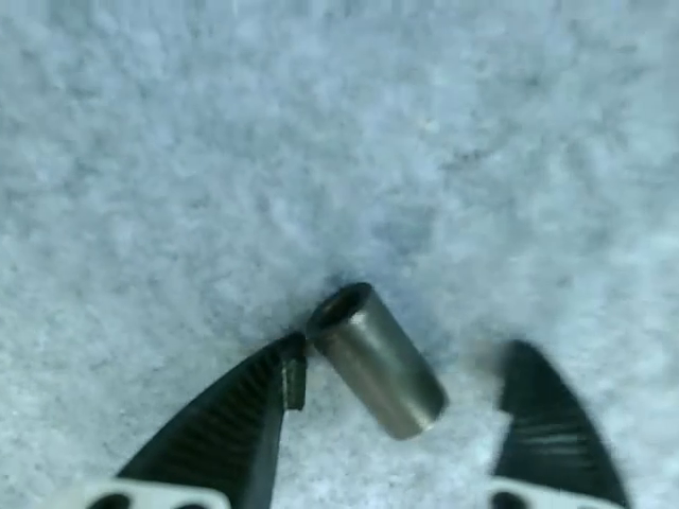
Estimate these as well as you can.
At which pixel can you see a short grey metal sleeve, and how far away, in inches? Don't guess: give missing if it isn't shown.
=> column 371, row 356, 4.0 inches
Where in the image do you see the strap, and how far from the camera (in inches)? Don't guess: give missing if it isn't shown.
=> missing
